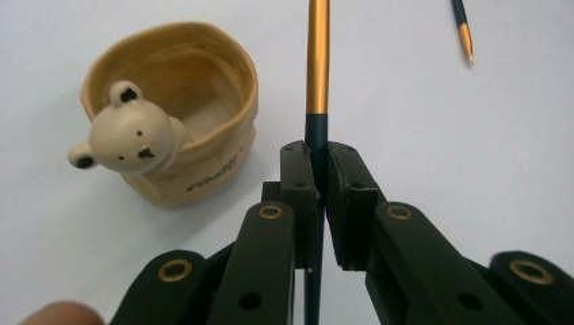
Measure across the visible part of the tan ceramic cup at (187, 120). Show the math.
Real size ≈ 8.8 cm
Edges: (139, 34), (222, 181)
Size in the image = √((222 - 139)² + (181 - 34)²) = 169 px
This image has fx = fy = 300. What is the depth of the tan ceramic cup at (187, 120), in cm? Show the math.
Depth = focal length × real size / size in the image = 300 × 8.8 / 169 = 15.6 cm
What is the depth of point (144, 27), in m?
0.23
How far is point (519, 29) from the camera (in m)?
0.29
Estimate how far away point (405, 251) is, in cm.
6.0
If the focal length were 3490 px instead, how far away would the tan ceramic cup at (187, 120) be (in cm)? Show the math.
Depth = focal length × real size / size in the image = 3490 × 8.8 / 169 = 181.7 cm
